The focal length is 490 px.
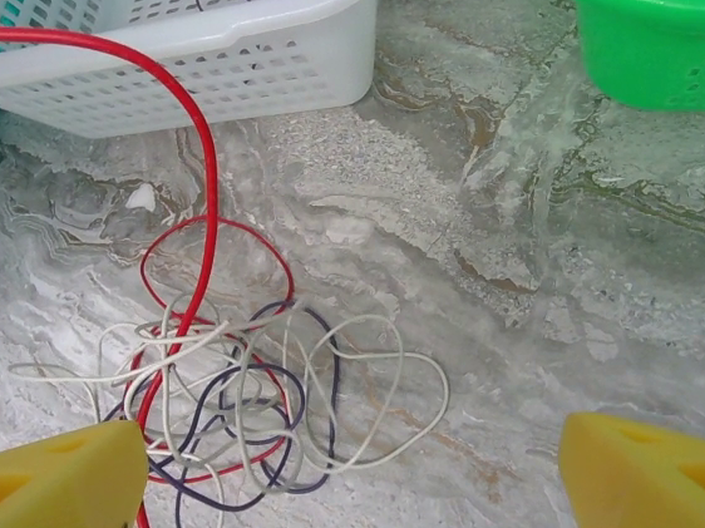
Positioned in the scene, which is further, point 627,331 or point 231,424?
point 231,424

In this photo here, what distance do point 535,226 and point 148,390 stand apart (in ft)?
0.66

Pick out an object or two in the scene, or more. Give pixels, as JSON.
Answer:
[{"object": "tangled cables", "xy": [246, 393]}]

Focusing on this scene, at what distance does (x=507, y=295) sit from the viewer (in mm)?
218

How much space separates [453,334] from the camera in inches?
8.60

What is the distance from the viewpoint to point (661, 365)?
0.19 m

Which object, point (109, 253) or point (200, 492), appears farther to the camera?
point (109, 253)

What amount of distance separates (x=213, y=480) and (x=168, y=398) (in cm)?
4.7

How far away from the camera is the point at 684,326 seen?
0.643ft

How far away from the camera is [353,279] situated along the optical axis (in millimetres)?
239

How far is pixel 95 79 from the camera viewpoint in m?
0.22

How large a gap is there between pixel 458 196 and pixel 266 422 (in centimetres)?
14.1

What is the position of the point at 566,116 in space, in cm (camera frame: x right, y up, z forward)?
(10.5, 7.2, 23.8)

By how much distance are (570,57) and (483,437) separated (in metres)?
0.19

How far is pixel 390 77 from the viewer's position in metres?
0.27

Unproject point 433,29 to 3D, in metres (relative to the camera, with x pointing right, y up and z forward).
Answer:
(0.046, 0.134, 0.277)

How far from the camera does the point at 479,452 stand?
0.20 metres

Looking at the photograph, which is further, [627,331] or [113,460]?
[627,331]
